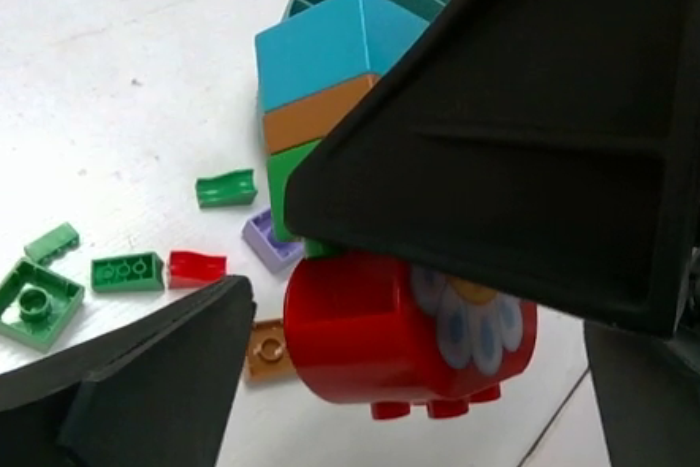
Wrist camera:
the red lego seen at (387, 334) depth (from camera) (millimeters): 120
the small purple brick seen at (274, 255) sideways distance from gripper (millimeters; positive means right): -91
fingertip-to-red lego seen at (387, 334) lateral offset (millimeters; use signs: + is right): -4
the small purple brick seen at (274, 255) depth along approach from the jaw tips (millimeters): 135
